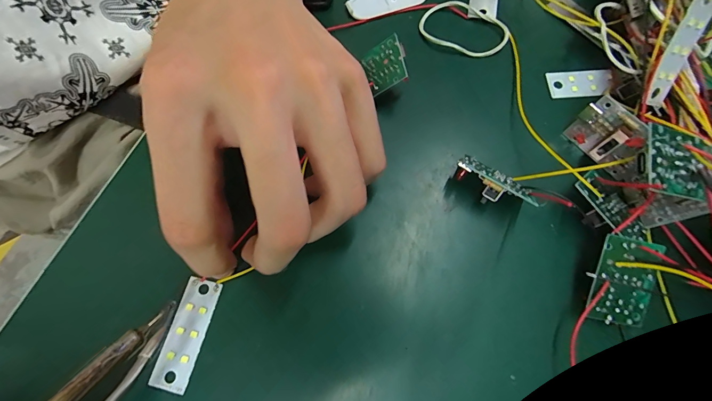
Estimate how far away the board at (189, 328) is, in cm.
14.5
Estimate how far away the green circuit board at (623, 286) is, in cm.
13.6
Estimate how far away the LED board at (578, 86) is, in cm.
18.1
